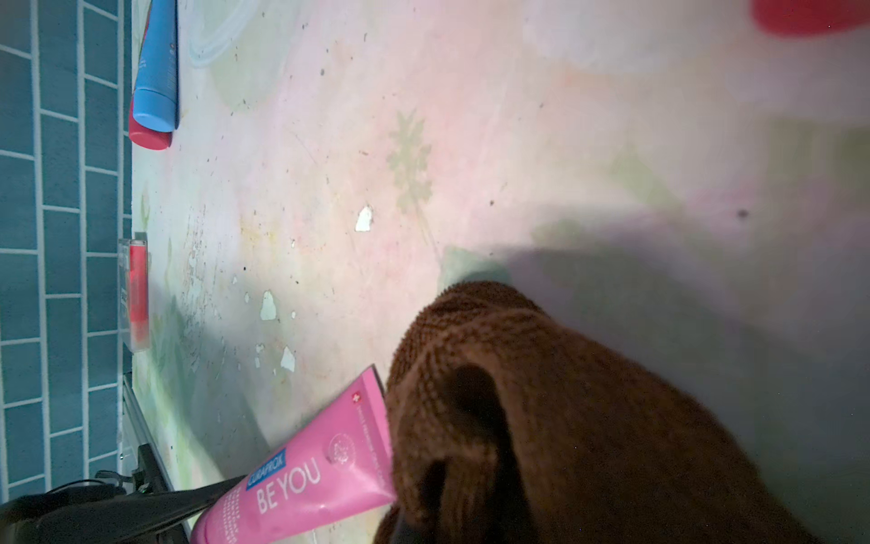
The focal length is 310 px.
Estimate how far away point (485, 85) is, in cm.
9.5
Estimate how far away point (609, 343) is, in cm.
7.5
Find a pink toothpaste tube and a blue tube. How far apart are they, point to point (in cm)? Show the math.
Pink toothpaste tube: pixel (321, 480), depth ≈ 12.8 cm
Blue tube: pixel (155, 91), depth ≈ 28.9 cm
Difference across the image ≈ 32.8 cm
Depth difference = 28.9 - 12.8 = 16.1 cm
Straight-line distance = sqrt(difference across the image^2 + depth difference^2) = sqrt(32.8^2 + 16.1^2) = 36.5 cm
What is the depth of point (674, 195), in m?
0.067
